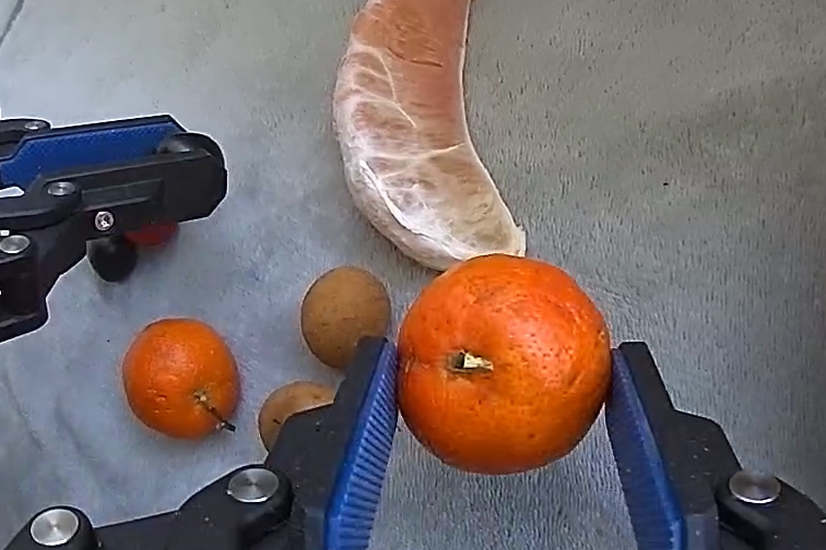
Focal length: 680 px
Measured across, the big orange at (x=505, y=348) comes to 3.6 cm.
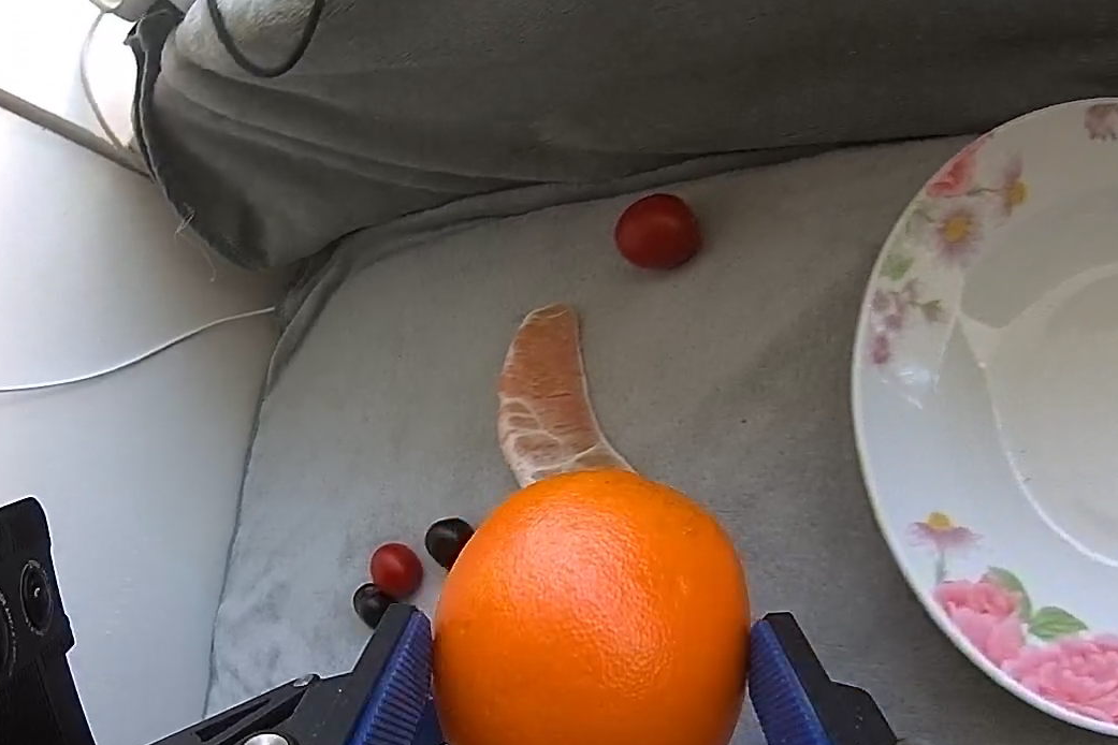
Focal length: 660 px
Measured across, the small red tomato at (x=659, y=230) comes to 3.3 cm.
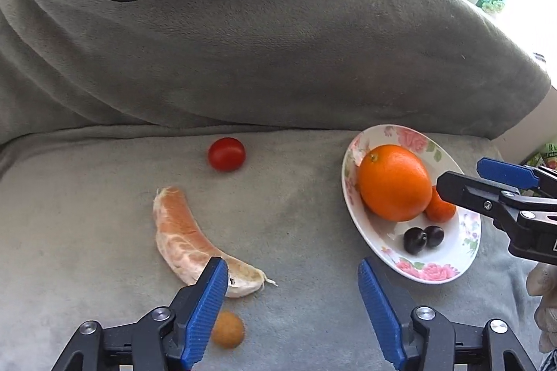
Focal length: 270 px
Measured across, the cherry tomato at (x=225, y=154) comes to 3.3 cm.
